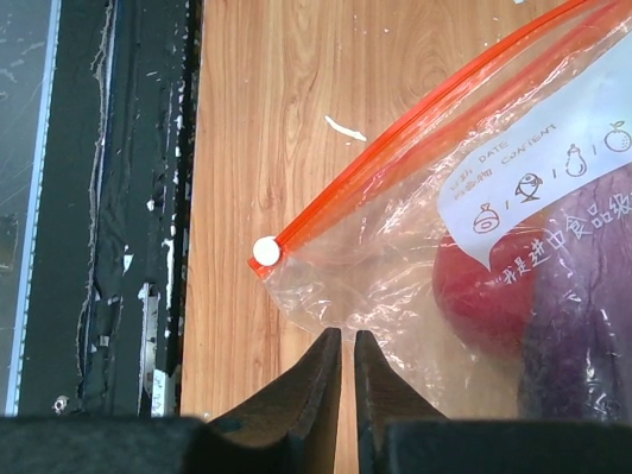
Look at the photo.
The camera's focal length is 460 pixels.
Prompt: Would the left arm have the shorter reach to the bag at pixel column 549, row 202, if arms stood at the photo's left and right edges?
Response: no

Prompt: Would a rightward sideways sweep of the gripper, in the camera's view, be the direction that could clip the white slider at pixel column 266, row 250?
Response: no

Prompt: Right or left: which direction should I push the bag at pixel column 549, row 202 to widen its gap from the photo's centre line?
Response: right

